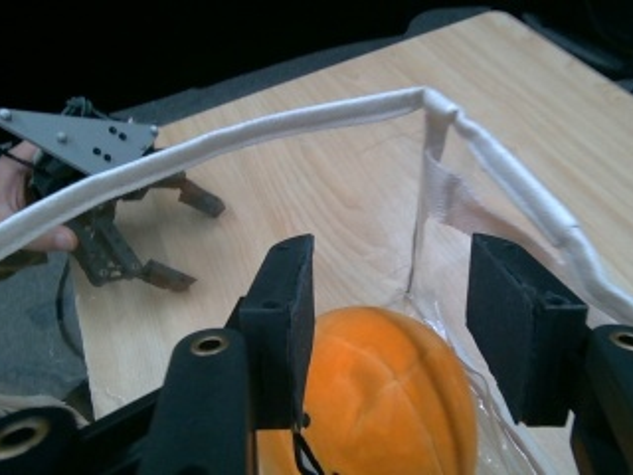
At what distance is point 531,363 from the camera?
0.07 metres

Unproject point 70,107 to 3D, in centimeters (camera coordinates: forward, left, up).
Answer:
(31.3, 17.0, 9.0)

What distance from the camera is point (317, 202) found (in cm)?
41.1

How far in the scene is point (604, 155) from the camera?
403mm

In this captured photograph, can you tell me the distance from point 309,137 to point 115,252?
0.23 metres

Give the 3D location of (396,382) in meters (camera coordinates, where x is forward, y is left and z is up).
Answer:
(0.171, -0.033, -0.059)

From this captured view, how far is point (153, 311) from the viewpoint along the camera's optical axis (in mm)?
364

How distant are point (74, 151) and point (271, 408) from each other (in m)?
0.28

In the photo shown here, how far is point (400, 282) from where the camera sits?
352 millimetres

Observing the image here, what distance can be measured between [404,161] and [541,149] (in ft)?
0.46

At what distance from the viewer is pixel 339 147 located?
452 millimetres

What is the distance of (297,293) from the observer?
7.8 cm

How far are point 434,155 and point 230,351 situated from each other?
0.483 ft

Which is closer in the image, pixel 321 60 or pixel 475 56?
pixel 475 56

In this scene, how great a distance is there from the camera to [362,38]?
1.56 metres

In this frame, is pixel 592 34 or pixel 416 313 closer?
pixel 416 313
